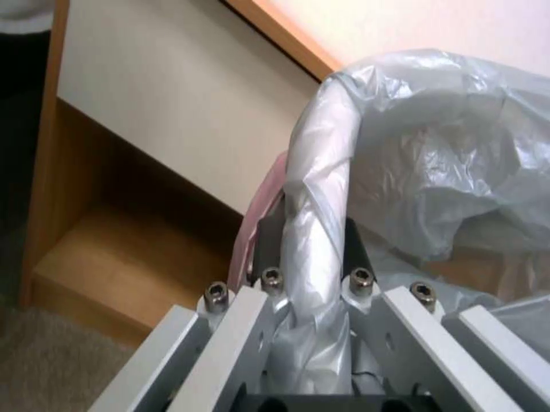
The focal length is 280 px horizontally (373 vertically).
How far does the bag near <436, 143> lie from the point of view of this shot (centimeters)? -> I'd estimate 16 centimeters.
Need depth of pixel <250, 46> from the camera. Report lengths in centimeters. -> 26 centimeters from the camera.
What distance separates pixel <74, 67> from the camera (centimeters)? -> About 27 centimeters.
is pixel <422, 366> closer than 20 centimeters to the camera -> Yep
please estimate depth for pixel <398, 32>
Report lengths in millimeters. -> Somewhere near 567 millimeters.
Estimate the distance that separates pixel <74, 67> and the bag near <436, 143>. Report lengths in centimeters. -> 32 centimeters
